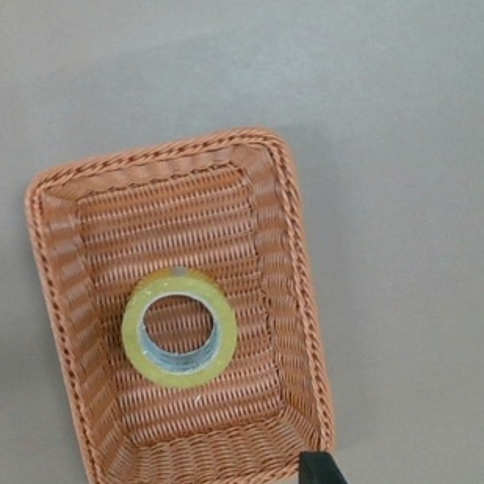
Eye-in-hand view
Suppose the tape gets flicked horizontally so it leaves the picture as soon as possible. Does it go right or left?
Answer: left
If a label said the brown basket at pixel [210, 205] is shorter than the tape, would the label be inaccurate?
Answer: yes
Lit by the same flash from equal distance, which of the brown basket at pixel [210, 205] or the tape would block more of the light?
Answer: the brown basket
Say the tape is blown leftward. Does it drift toward the middle or the edge of the image?
Answer: the edge
